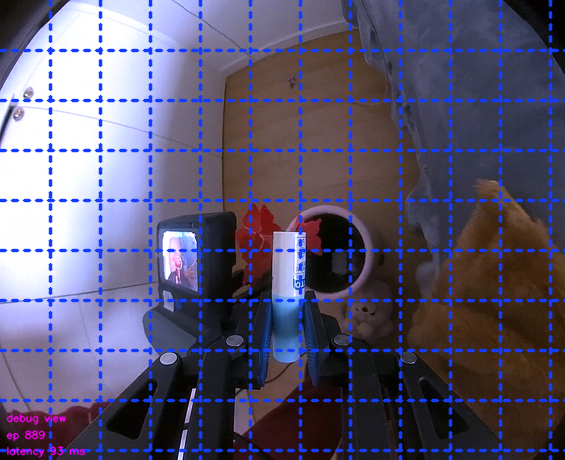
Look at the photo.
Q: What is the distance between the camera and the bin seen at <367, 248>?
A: That's 13.7 inches.
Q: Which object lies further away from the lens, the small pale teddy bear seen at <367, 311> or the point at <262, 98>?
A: The point at <262, 98> is further.
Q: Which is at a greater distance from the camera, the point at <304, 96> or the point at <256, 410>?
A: The point at <256, 410> is the farther one.
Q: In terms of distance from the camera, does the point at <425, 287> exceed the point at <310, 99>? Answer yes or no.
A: no
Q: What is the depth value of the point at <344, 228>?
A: Estimated at 19.7 inches.
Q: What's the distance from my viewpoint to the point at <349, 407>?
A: Maybe 1.9 inches.
